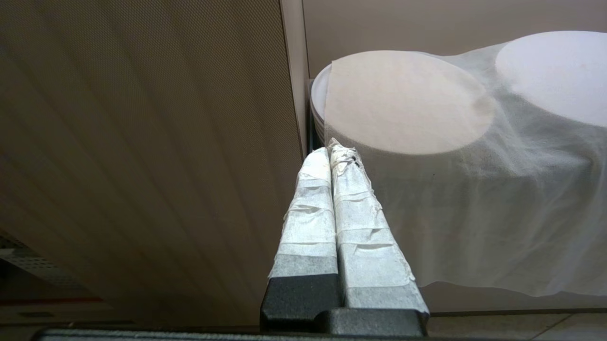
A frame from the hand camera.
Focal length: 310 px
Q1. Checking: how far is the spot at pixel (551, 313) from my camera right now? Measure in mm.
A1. about 632 millimetres

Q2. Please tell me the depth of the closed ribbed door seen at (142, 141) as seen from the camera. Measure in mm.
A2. about 290 millimetres

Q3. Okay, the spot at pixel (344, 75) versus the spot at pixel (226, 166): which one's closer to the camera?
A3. the spot at pixel (226, 166)

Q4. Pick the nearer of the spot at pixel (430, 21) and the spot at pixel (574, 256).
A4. the spot at pixel (574, 256)

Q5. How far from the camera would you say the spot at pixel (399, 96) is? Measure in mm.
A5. about 407 millimetres

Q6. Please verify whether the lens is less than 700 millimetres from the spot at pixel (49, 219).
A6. yes

